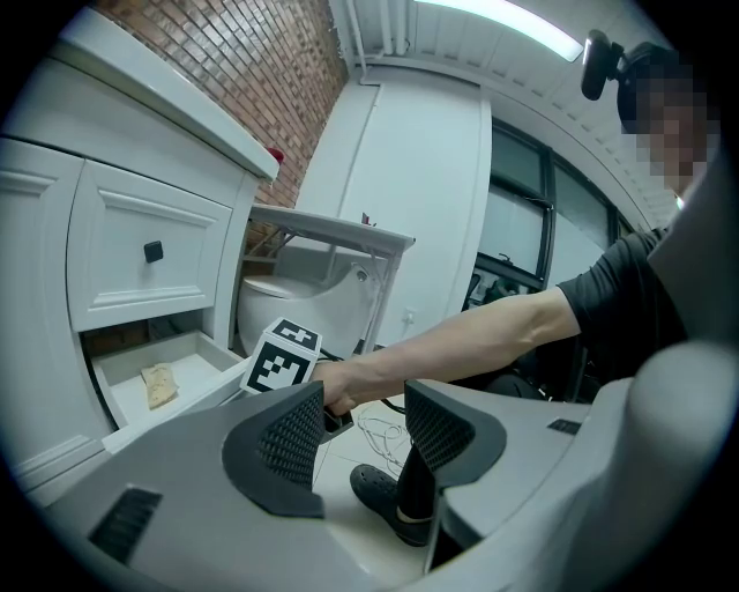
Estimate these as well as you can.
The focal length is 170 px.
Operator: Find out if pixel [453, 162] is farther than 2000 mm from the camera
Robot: no
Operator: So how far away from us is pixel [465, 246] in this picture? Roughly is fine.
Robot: 114 cm
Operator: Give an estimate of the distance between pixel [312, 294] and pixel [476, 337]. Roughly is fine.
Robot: 62 cm
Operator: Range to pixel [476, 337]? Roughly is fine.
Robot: 20 cm
